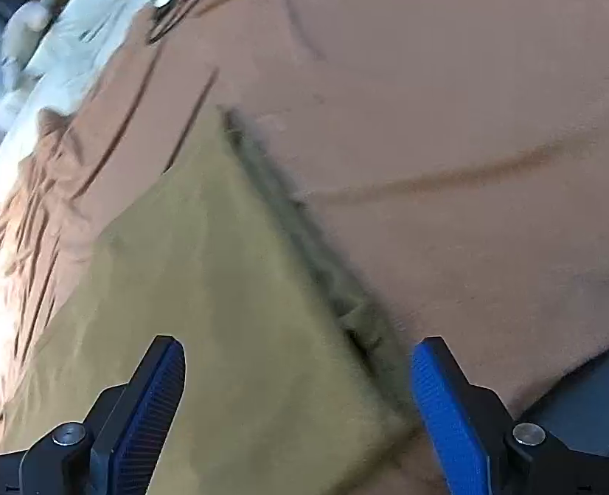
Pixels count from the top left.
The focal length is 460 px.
> Tell me the distance from the viewpoint to the surface at 9,33.
146.7 cm
> How far off is the surface at 563,275 from whoever took this picture?
18.8 cm
> The surface at 606,236 — depth?
17.9 cm
> What depth would a depth sensor at the camera report for the surface at 93,55?
135.4 cm
> Looking at this photo, what's the depth of the surface at 102,137?
77.1 cm
> Which one is less deep in the scene, the surface at 518,445 or the surface at 449,237?
the surface at 518,445
> How far is the surface at 9,33 away from the surface at 563,275?
198.6 cm
